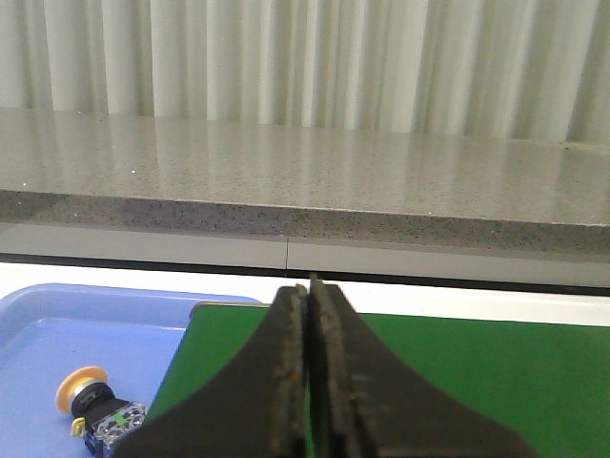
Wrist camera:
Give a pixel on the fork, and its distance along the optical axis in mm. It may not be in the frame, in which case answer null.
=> null
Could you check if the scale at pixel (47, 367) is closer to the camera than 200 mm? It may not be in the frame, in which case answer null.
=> null
